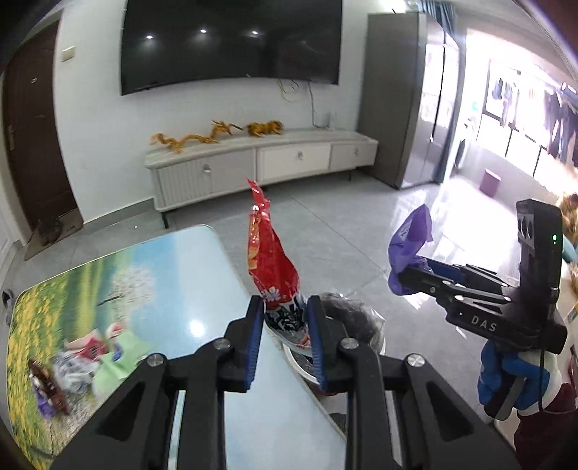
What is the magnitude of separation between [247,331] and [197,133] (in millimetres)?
1453

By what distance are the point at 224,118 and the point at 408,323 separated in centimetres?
154.1

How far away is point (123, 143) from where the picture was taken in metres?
0.970

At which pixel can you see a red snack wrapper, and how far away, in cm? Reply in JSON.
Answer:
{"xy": [269, 260], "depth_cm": 10.6}

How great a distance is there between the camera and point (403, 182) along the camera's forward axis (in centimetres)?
173.2

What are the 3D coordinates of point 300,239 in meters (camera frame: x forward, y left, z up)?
(1.168, -0.074, 0.023)

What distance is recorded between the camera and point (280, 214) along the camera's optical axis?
4.409 feet

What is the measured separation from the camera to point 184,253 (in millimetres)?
374

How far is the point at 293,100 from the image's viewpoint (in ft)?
4.647

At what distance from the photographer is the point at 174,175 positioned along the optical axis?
1.031 meters

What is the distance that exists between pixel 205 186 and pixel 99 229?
874 millimetres

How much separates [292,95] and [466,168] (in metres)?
3.253

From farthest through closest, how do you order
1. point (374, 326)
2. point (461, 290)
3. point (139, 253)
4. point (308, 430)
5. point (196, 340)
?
point (374, 326)
point (139, 253)
point (196, 340)
point (308, 430)
point (461, 290)

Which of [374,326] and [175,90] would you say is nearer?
[374,326]

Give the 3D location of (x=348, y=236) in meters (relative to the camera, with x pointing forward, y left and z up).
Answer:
(1.214, -0.351, 0.041)

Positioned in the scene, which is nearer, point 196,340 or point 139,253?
point 196,340

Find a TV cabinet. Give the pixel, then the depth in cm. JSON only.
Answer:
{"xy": [260, 163], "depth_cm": 129.5}

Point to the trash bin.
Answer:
(347, 322)

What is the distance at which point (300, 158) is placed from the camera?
1426 mm

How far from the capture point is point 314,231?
123.3cm

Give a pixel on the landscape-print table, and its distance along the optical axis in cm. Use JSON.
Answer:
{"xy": [173, 289], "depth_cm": 31.2}
